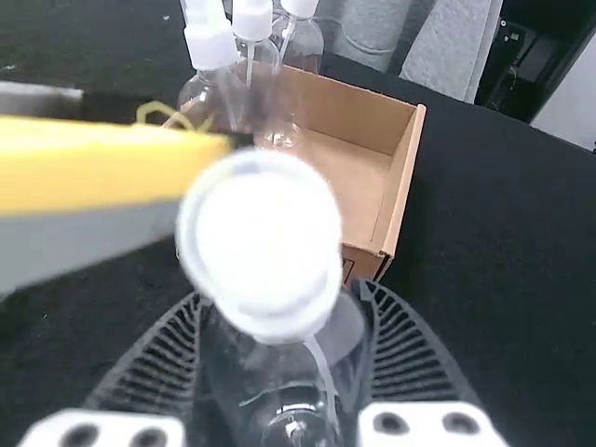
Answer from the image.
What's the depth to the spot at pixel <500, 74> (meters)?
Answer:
Approximately 1.491 meters
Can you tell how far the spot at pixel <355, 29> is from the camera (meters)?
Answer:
Approximately 0.584 meters
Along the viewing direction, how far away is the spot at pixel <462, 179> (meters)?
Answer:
Approximately 0.340 meters
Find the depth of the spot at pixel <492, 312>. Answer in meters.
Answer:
Approximately 0.266 meters
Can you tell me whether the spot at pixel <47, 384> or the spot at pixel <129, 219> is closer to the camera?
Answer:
The spot at pixel <129, 219>
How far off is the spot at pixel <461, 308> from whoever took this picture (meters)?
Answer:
Approximately 0.265 meters
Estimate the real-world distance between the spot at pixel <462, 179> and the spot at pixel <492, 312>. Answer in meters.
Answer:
Approximately 0.118 meters
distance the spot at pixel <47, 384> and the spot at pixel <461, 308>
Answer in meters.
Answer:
Approximately 0.233 meters
